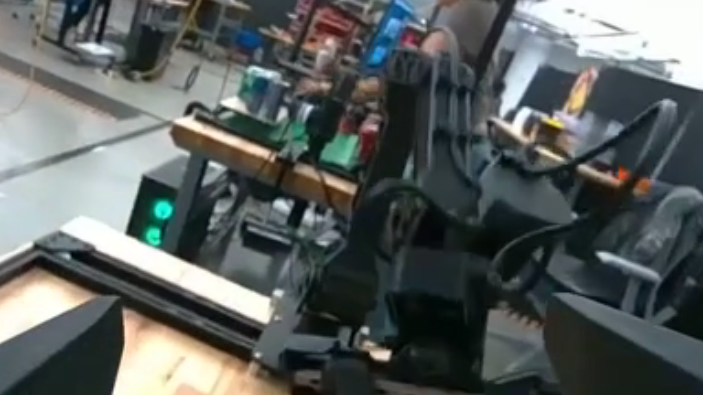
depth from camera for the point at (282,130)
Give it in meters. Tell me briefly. Approximately 1.92m.
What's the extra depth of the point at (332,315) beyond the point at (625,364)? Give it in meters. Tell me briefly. Just about 0.63m.
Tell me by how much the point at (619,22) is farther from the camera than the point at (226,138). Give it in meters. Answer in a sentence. That's about 3.00m.
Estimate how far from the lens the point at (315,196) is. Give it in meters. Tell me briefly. Close to 1.76m.
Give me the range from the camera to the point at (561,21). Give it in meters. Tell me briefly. Roughly 4.93m.
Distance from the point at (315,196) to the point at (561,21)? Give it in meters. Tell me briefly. ~3.87m
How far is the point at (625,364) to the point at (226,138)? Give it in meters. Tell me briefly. Approximately 1.78m.
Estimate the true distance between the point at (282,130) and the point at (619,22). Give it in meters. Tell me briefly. 3.82m
